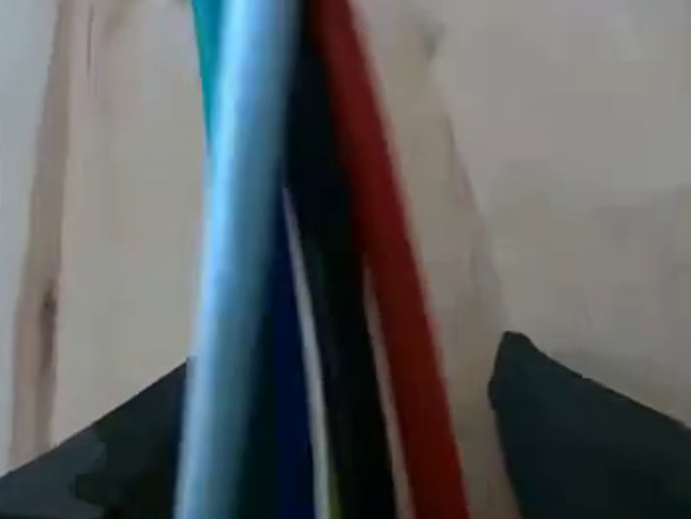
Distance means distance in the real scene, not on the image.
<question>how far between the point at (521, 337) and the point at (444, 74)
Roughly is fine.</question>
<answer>about 6 centimeters</answer>
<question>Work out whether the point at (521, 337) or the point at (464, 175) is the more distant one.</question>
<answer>the point at (464, 175)</answer>
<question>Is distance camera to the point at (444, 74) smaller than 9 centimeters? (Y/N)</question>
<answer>N</answer>
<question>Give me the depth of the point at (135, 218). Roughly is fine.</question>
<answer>about 14 centimeters</answer>
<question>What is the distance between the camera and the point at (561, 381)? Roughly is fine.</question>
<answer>about 9 centimeters</answer>
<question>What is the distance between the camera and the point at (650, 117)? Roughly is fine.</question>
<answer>about 13 centimeters</answer>
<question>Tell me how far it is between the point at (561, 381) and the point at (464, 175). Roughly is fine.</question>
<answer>about 5 centimeters</answer>
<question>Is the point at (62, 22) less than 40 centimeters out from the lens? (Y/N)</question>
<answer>Y</answer>
